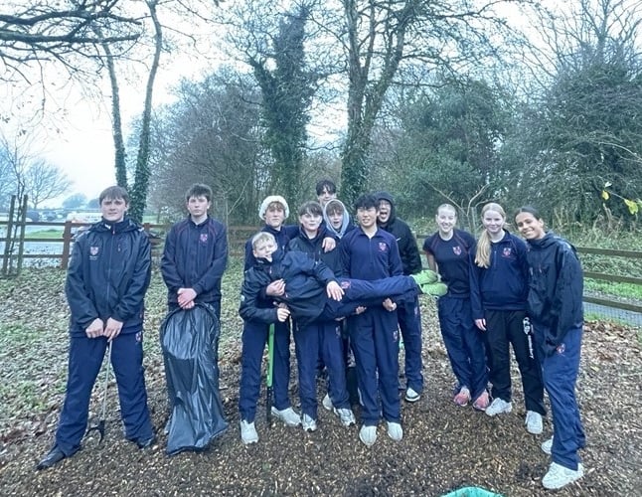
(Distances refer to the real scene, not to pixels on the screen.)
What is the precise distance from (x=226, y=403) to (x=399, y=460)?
1.50 m

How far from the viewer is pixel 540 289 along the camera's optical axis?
2.80 meters

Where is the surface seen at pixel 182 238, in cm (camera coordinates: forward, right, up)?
(322, -107, 8)

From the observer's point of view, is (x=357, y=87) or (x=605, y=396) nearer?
(x=605, y=396)

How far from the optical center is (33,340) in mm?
5996

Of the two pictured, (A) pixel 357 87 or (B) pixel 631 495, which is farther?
(A) pixel 357 87

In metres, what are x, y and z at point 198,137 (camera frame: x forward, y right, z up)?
(14.88, -4.39, 3.97)

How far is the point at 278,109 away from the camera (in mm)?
12547

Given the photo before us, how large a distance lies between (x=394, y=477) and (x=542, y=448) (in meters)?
1.12

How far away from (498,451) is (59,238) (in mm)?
12378

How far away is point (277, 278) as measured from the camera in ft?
9.80

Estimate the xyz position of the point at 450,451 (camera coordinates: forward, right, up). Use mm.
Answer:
(2959, 923, -1447)

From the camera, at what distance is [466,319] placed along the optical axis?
3.37 meters

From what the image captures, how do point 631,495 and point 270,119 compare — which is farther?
point 270,119

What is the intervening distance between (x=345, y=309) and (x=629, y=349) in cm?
459

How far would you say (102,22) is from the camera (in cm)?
664

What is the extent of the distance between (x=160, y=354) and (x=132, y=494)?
2.79 meters

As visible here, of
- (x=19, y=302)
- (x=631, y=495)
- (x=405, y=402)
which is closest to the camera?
(x=631, y=495)

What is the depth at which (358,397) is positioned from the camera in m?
3.43

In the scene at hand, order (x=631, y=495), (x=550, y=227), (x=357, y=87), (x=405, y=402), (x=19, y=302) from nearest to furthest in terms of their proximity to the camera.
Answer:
1. (x=631, y=495)
2. (x=405, y=402)
3. (x=19, y=302)
4. (x=357, y=87)
5. (x=550, y=227)

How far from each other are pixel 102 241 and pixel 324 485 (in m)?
2.28

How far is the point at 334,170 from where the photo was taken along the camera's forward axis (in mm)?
15109

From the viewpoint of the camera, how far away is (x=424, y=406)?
343cm
